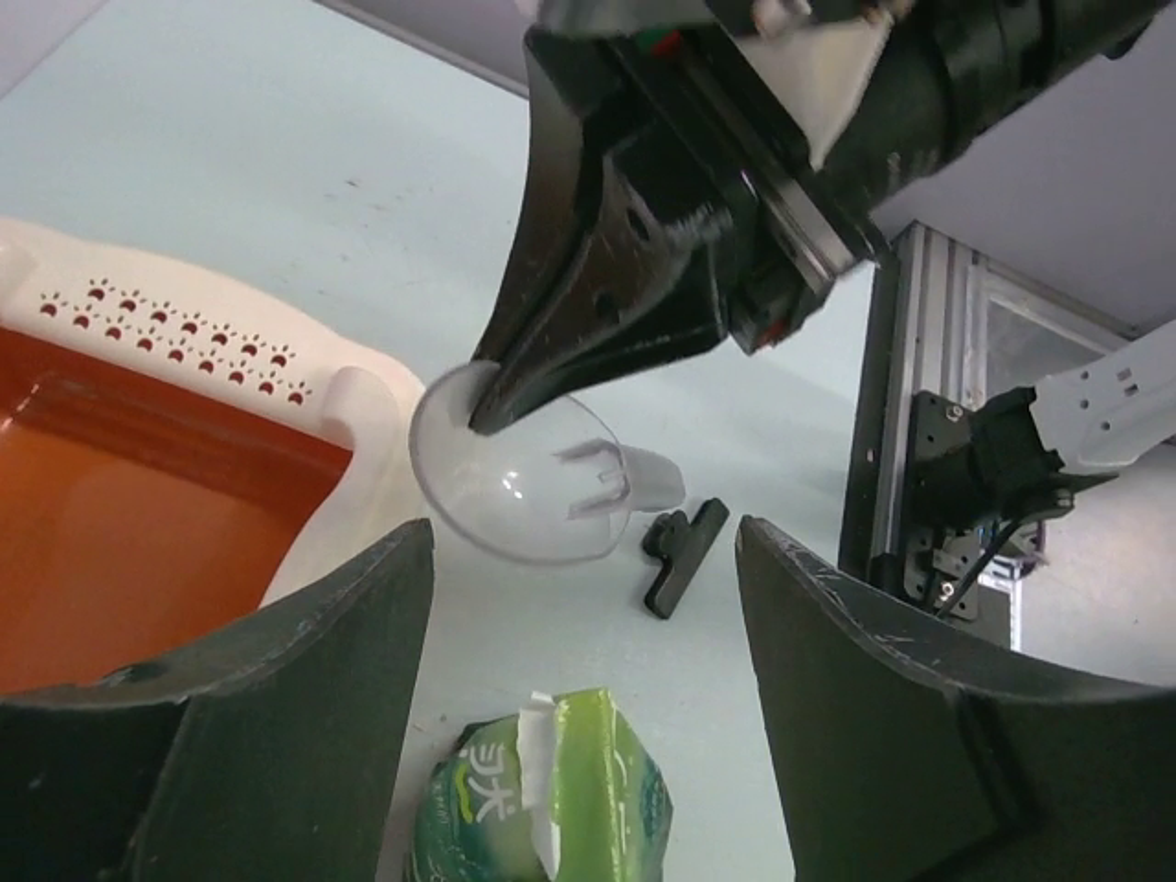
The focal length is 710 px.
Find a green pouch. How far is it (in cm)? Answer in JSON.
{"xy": [548, 794], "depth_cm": 25.5}
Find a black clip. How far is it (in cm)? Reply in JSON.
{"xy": [680, 542], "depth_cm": 51.5}
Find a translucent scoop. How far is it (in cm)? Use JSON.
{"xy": [544, 491], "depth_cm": 24.1}
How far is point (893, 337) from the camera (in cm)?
69.1
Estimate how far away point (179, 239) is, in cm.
50.7
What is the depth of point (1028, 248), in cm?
74.6
